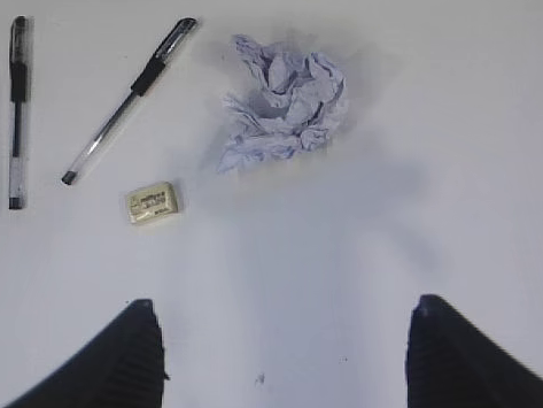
How far do you reckon the surface at 516,344 is from the paper at 284,102?
A: 11 cm
B: 21 cm
C: 39 cm
Answer:
B
How far do you reckon the surface at 67,206 is from the surface at 431,199?
A: 26 cm
B: 18 cm
C: 36 cm
Answer:
A
How far do you reckon the surface at 517,185 is from the surface at 72,29?
A: 34 cm
B: 72 cm
C: 153 cm
D: 16 cm
Answer:
A
